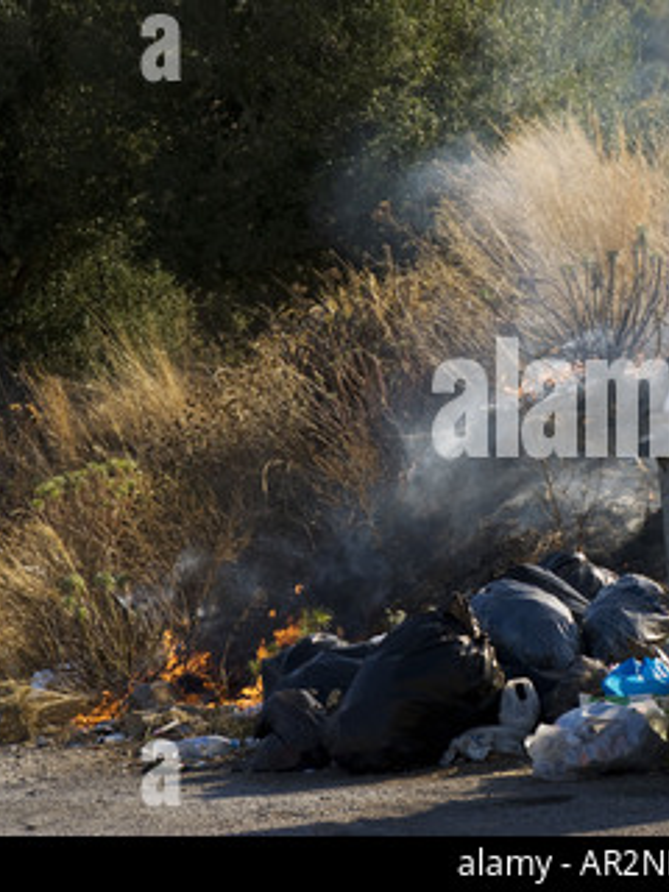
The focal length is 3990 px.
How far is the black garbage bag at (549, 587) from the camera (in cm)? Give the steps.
Endpoints: (509, 567), (585, 612)
True size ≈ 38.9 cm
Size in the image = √((585 − 509)² + (612 − 567)²) = 88 px
Distance = focal length × true size / size in the image = 3990 × 38.9 / 88 = 1763.8 cm
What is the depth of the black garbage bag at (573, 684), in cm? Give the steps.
Endpoints: (541, 707), (607, 667)
True size ≈ 31.2 cm
Size in the image = √((607 − 541)² + (707 − 667)²) = 77 px
Distance = focal length × true size / size in the image = 3990 × 31.2 / 77 = 1616.7 cm
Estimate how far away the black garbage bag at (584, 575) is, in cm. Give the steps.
Endpoints: (551, 553), (604, 588)
True size ≈ 29.7 cm
Size in the image = √((604 − 551)² + (588 − 553)²) = 64 px
Distance = focal length × true size / size in the image = 3990 × 29.7 / 64 = 1851.6 cm
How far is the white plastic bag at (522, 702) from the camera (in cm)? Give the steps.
Endpoints: (521, 676), (520, 732)
True size ≈ 21.9 cm
Size in the image = √((521 − 520)² + (732 − 676)²) = 56 px
Distance = focal length × true size / size in the image = 3990 × 21.9 / 56 = 1560.4 cm
